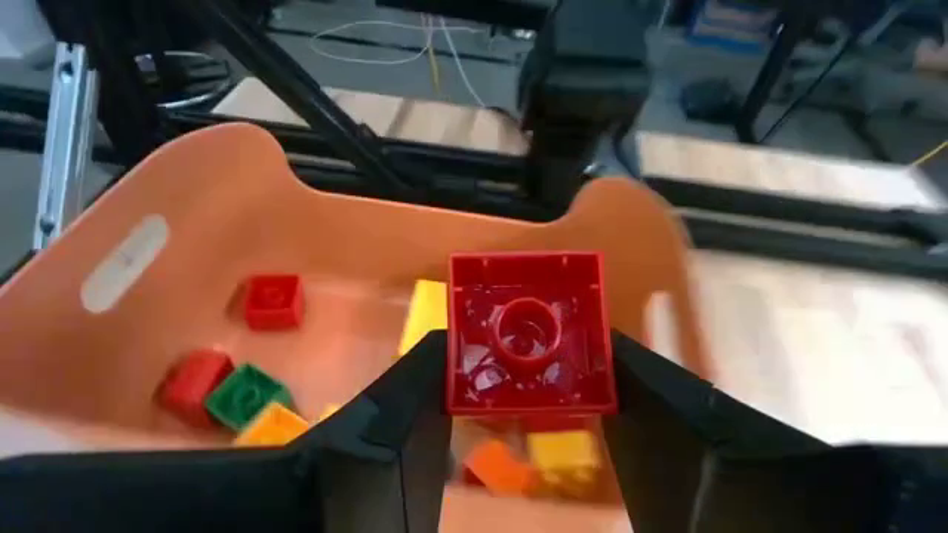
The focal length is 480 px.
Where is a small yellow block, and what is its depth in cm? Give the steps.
Position in the image: (565, 450)
Endpoints: (533, 464), (600, 464)
Apparent size = 600 − 533 = 67 px
True size ≈ 3.3 cm
Distance = focal length × true size ÷ apparent size = 480 × 3.3 ÷ 67 = 23.6 cm
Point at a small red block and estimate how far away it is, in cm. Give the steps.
Position in the image: (274, 289)
Endpoints: (245, 302), (302, 302)
Apparent size = 302 − 245 = 57 px
True size ≈ 3.7 cm
Distance = focal length × true size ÷ apparent size = 480 × 3.7 ÷ 57 = 31.2 cm
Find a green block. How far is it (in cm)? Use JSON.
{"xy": [248, 390], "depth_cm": 26.3}
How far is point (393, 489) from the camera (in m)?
0.06
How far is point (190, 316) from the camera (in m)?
0.29
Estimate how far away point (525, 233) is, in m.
0.30
